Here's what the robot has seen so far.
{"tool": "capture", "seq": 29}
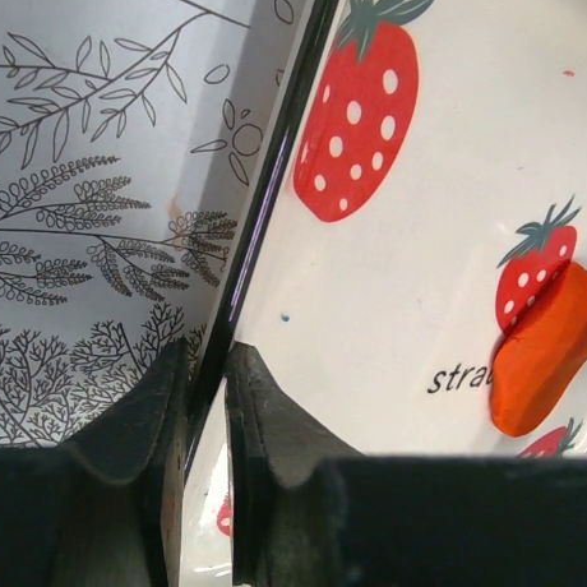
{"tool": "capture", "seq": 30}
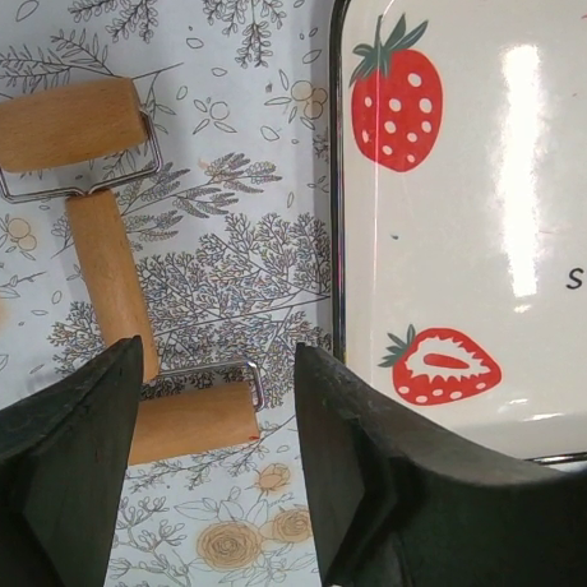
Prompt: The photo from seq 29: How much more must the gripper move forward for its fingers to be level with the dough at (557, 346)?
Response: ~0.062 m.

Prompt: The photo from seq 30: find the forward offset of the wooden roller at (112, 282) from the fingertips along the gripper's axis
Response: ~0.072 m.

